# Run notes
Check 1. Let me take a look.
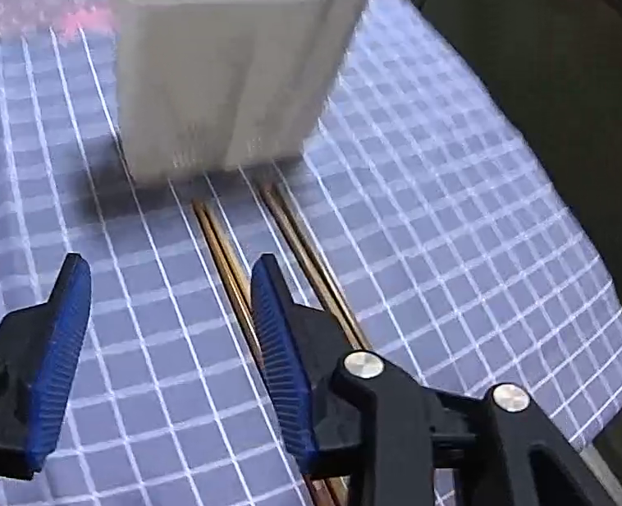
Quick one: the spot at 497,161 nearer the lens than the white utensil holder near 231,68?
No

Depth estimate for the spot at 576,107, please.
The photo places the spot at 576,107 at a depth of 79.3 centimeters.

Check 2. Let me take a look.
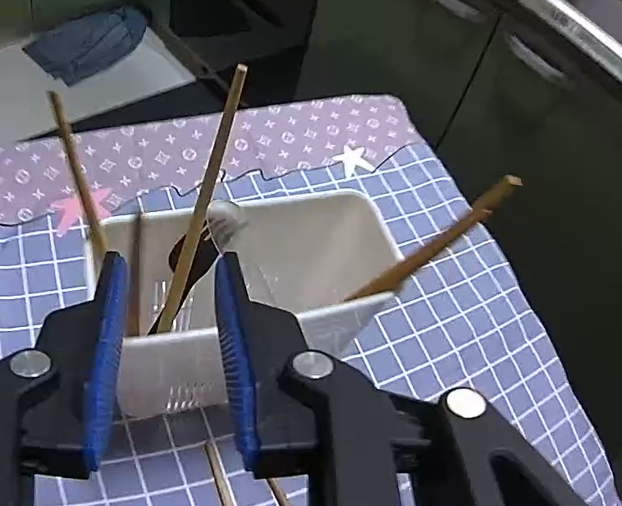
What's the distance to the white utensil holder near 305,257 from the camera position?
From where the picture was taken, the white utensil holder near 305,257 is about 28.5 centimeters away.

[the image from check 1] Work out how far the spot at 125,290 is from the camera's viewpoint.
Relative to the camera, the spot at 125,290 sits at a depth of 29.5 centimeters.

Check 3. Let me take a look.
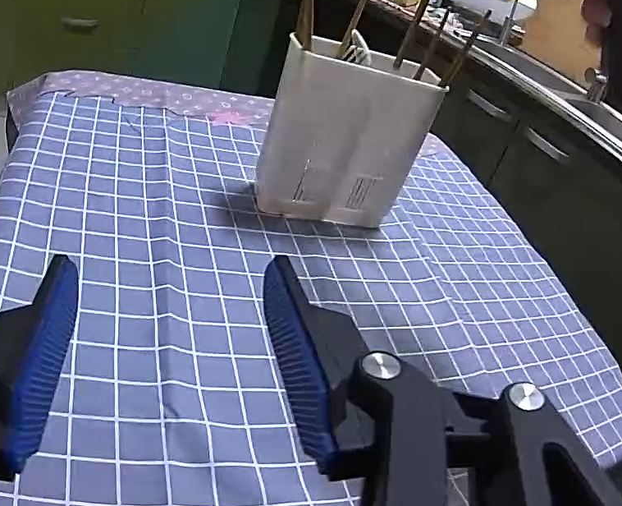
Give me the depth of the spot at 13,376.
Looking through the camera, the spot at 13,376 is about 7.4 centimeters away.

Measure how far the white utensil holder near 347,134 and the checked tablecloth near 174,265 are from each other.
The segment joining the white utensil holder near 347,134 and the checked tablecloth near 174,265 has a length of 18.2 centimeters.

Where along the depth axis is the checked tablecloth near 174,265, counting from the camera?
The depth at the checked tablecloth near 174,265 is 37.5 centimeters.

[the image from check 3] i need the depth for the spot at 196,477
The spot at 196,477 is at a depth of 25.5 centimeters.

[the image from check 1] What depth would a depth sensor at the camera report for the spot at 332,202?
The camera sees the spot at 332,202 at a depth of 37.0 centimeters.

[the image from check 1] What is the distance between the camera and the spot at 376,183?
The spot at 376,183 sits 39.1 centimeters from the camera.

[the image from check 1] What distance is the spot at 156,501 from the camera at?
Measured from the camera, the spot at 156,501 is 24.6 centimeters away.

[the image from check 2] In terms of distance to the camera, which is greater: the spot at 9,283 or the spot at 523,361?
Looking at the spot at 9,283 and the spot at 523,361, the one further back is the spot at 523,361.

